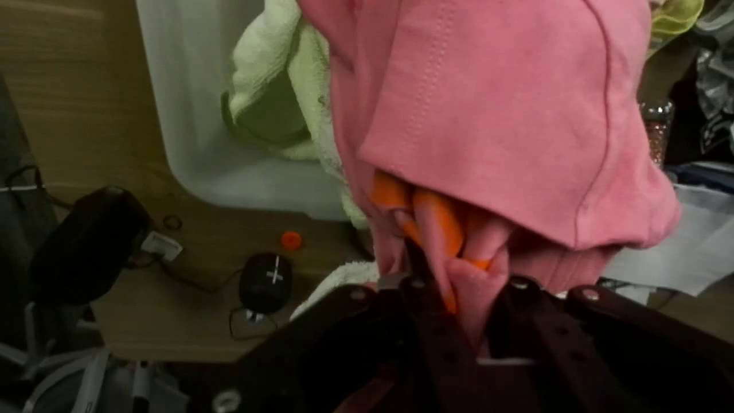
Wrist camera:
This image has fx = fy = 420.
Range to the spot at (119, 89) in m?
0.608 meters

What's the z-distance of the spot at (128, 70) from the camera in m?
0.592 meters

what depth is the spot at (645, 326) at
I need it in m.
0.105 meters

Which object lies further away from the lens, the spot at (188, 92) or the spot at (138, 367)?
The spot at (138, 367)

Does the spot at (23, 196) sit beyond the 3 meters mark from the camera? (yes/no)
No

